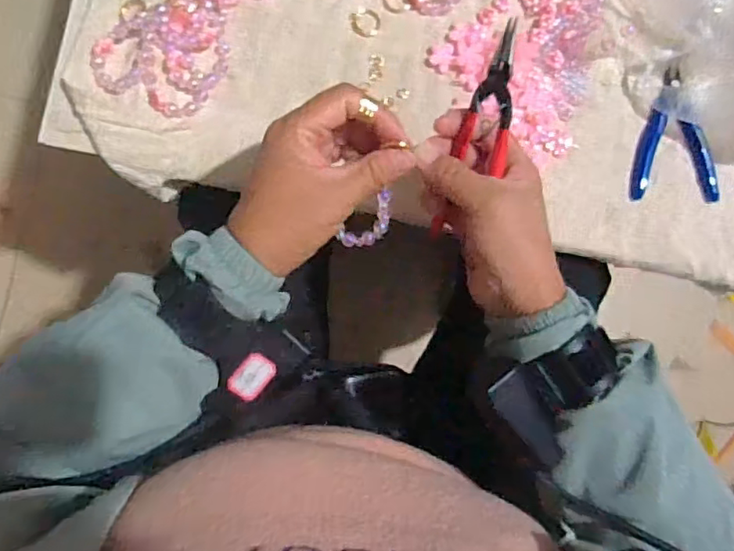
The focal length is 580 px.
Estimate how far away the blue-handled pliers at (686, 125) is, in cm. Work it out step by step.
Edges: (669, 68), (717, 202)
True size parallel to the image plane ~ 12.4 cm
Size in pixels = sqrt((717 - 669)**2 + (202 - 68)**2) = 142 px
Distance = focal length * true size / size in pixels = 580 * 12.4 / 142 = 50.6 cm
